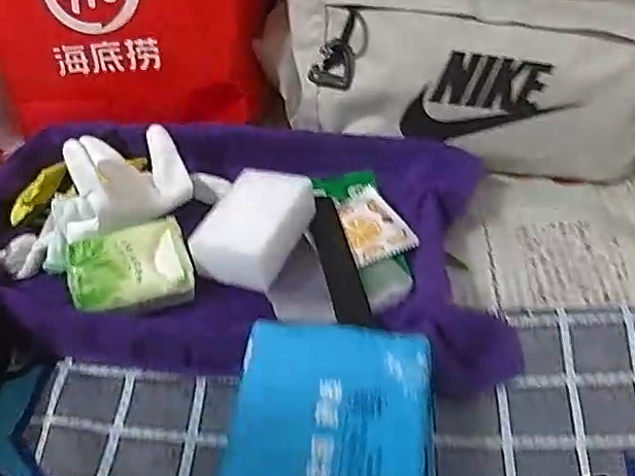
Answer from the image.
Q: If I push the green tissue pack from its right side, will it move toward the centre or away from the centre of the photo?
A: Away from the centre.
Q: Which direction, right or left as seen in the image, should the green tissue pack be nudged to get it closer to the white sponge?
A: Right.
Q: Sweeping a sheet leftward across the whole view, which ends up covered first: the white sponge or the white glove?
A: The white sponge.
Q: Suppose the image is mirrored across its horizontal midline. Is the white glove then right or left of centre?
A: Left.
